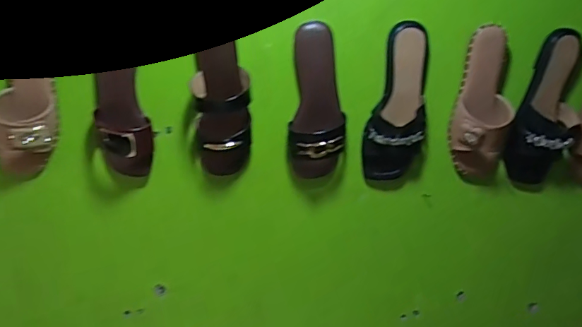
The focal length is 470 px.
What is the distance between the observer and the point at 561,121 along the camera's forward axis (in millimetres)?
758

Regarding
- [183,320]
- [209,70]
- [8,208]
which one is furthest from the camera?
[183,320]

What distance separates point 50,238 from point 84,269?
3.18 inches

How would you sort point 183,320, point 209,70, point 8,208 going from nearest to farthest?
point 209,70 → point 8,208 → point 183,320

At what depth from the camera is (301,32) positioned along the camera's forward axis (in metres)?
0.700

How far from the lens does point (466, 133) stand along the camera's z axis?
73.3 cm

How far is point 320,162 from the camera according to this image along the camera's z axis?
2.517ft

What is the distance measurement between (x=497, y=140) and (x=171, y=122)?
51.5 cm

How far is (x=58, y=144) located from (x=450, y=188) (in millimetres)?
650

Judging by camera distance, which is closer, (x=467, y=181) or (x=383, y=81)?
(x=383, y=81)

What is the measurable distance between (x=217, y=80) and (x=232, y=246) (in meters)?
0.317

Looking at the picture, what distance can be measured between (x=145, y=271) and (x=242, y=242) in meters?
0.183

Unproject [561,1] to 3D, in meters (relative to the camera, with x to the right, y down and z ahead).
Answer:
(0.386, -0.232, 0.677)

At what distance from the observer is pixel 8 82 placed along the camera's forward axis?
0.711 m

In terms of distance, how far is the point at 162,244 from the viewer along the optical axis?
84.4cm

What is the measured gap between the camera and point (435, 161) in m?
0.800

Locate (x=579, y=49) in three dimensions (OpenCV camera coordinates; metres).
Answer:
(0.428, -0.169, 0.702)

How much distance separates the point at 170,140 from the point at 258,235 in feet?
0.757

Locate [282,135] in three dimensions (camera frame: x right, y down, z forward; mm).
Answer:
(-13, -45, 748)

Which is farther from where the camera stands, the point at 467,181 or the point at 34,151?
the point at 467,181

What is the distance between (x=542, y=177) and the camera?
0.813 metres

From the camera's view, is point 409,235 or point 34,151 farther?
point 409,235

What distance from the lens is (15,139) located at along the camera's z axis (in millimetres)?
692
